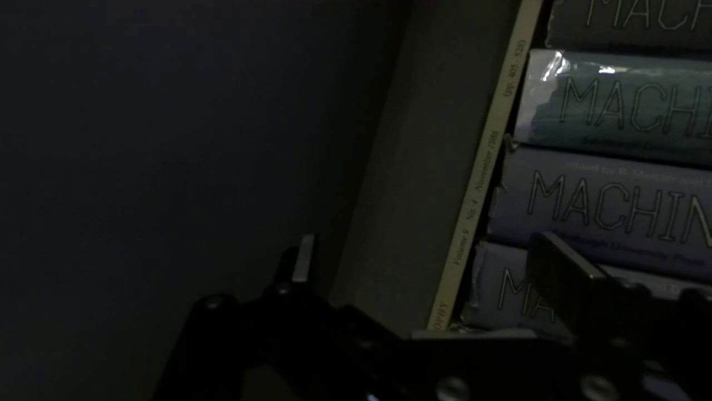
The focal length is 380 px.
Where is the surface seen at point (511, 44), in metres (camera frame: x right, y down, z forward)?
(0.072, -0.069, 0.171)

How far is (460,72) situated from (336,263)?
0.200 meters

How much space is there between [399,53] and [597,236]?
0.245 meters

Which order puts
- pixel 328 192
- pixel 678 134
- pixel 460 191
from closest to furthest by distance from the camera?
pixel 678 134
pixel 328 192
pixel 460 191

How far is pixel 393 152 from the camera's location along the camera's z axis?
0.344 meters

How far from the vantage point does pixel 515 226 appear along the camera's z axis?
0.545 feet

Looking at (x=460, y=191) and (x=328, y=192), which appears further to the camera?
(x=460, y=191)

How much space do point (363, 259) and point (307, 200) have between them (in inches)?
4.81

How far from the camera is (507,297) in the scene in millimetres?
168

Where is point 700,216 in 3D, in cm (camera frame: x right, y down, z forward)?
(13.4, 0.7, 14.6)

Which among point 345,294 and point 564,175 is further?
point 345,294

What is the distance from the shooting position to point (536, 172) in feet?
0.535

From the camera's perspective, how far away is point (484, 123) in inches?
12.65

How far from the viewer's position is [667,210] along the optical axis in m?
0.149

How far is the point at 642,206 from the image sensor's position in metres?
0.152

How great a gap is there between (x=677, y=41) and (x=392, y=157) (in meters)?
0.214

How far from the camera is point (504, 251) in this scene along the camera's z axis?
0.169 m

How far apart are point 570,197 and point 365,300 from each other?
225 mm

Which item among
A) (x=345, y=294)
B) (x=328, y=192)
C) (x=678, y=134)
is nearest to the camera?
(x=678, y=134)

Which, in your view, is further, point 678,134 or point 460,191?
point 460,191

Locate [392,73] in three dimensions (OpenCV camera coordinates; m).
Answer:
(0.039, -0.114, 0.345)

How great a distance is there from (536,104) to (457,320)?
0.338ft

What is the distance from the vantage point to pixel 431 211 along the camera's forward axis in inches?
13.07
